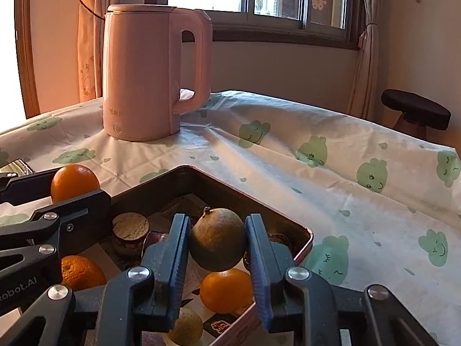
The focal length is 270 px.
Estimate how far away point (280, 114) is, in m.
0.406
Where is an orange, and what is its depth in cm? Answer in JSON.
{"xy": [72, 181], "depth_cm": 15.1}
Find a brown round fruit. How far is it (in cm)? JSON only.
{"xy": [217, 236], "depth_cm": 10.4}
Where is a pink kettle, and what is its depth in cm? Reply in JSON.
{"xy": [142, 104], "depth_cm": 39.6}
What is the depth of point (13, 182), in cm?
13.6
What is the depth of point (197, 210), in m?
0.269
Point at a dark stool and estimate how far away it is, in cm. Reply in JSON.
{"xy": [420, 112], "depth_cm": 144.8}
